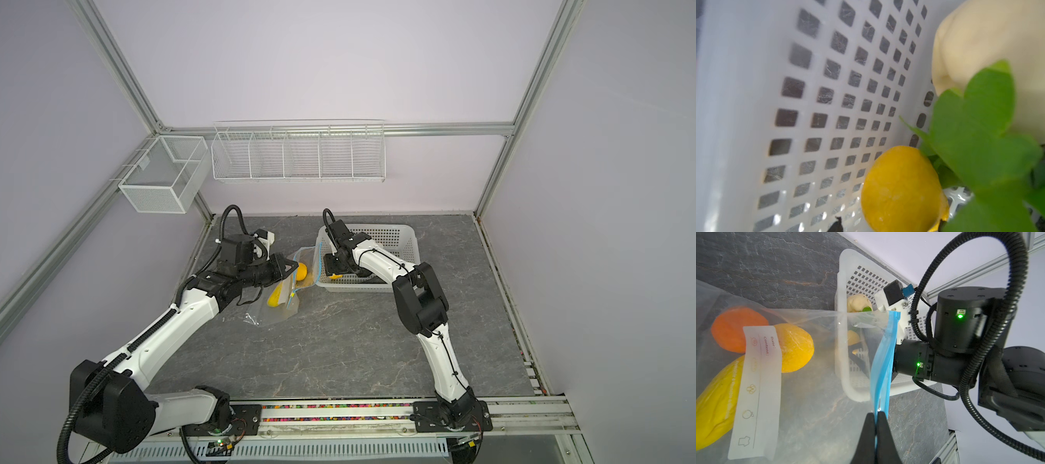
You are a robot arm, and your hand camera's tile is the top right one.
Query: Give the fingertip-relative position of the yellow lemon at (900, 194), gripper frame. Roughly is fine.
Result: My fingers reach the yellow lemon at (900, 194) once I move 7 mm right, 21 mm up and 4 mm forward.
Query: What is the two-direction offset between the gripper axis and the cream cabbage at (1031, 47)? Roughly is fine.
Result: To line the gripper up with the cream cabbage at (1031, 47), it should move 44 mm right and 84 mm up.
